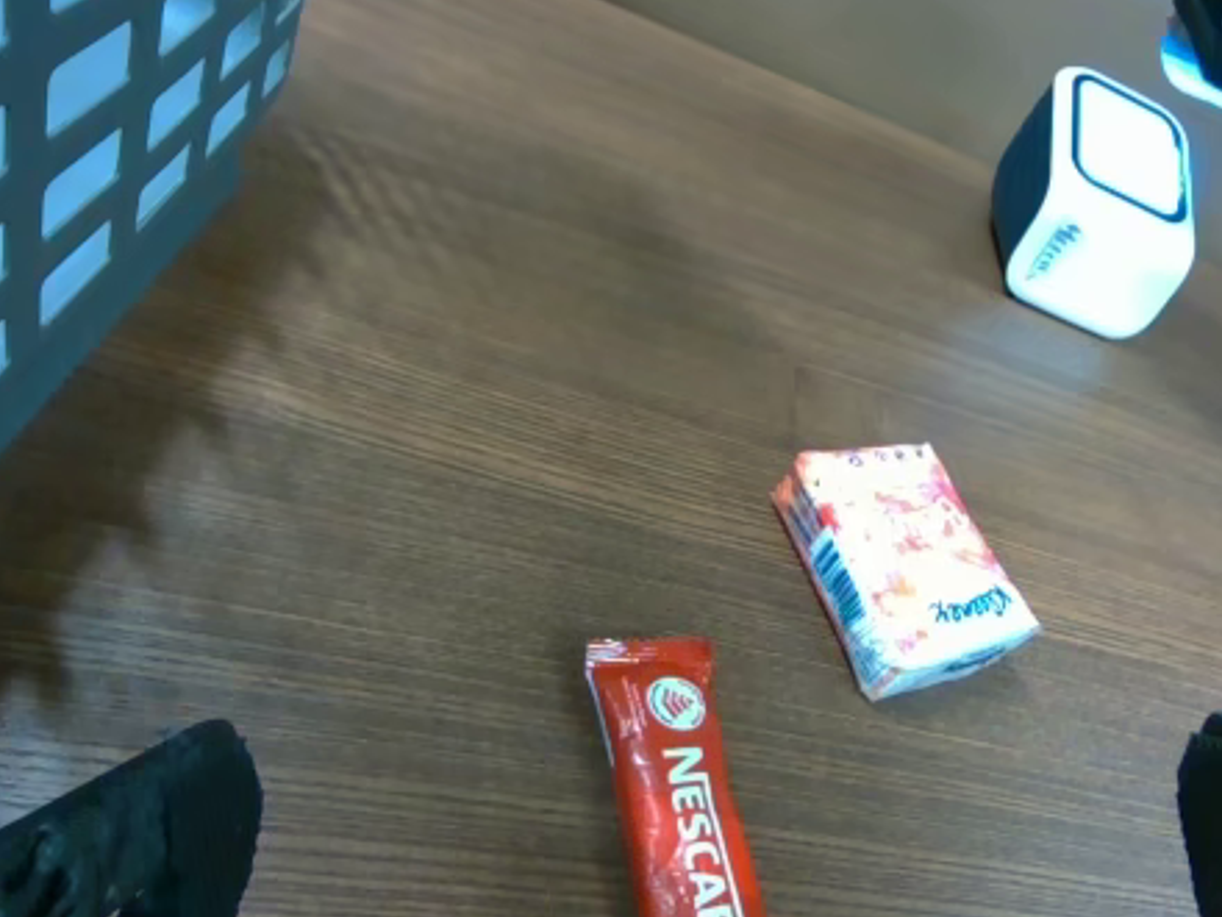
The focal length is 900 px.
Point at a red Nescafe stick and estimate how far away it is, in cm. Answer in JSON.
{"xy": [701, 904], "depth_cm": 18.8}
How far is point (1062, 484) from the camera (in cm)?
37.3
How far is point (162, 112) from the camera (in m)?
0.19
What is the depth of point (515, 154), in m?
0.38
